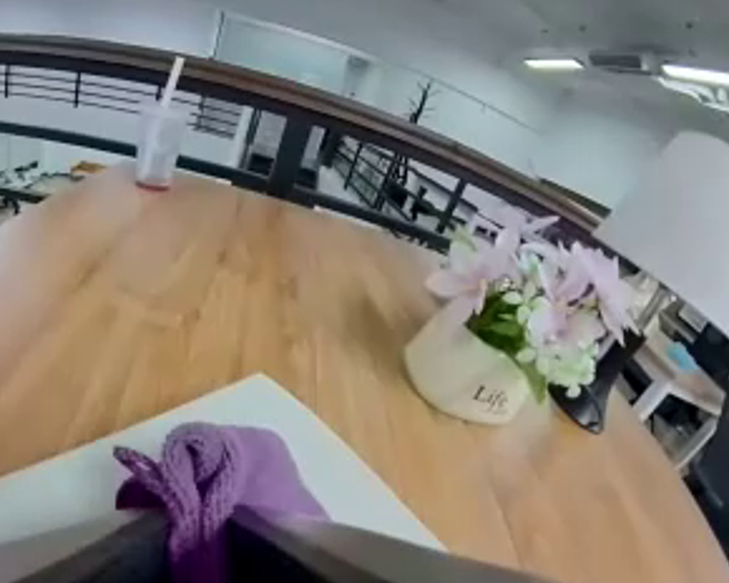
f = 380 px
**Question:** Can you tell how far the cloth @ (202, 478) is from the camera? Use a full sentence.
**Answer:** Relative to the camera, the cloth @ (202, 478) sits at a depth of 9.0 centimeters.

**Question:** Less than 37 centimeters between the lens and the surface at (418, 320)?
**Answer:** No

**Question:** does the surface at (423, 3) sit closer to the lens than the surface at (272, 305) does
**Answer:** No

